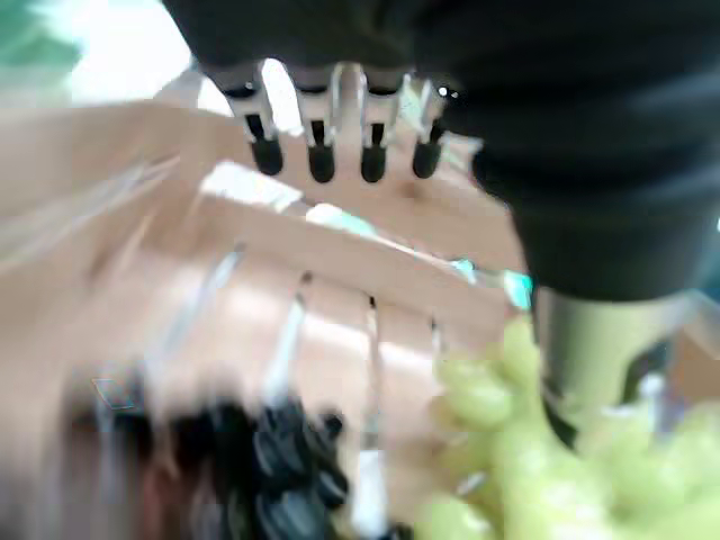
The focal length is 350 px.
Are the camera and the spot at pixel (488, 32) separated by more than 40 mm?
Yep.
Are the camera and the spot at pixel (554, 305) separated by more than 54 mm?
Yep.
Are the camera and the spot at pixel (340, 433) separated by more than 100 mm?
Yep.
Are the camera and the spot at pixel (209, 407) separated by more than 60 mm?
Yep.
